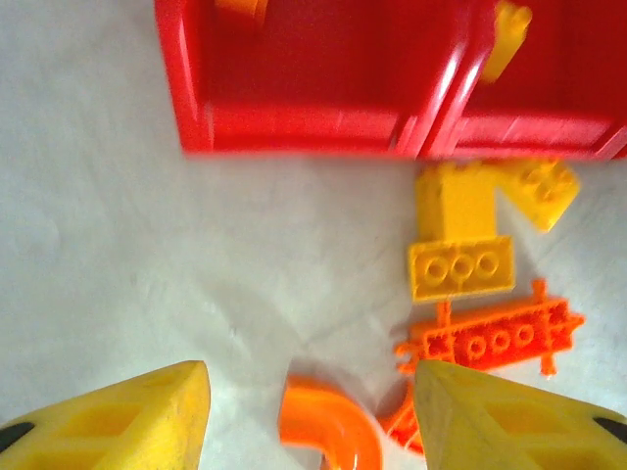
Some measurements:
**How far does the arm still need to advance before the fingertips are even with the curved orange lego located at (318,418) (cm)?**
8.3 cm

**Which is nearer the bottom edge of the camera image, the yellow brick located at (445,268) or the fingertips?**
the fingertips

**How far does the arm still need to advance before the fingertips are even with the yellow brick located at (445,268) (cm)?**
11.9 cm

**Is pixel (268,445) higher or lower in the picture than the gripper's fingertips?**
lower

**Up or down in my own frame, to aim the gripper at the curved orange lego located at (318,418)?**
down

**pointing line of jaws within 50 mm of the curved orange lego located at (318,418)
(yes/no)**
no

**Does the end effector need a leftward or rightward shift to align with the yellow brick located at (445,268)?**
right

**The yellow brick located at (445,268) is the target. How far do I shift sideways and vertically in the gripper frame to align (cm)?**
right 7.7 cm and down 3.9 cm

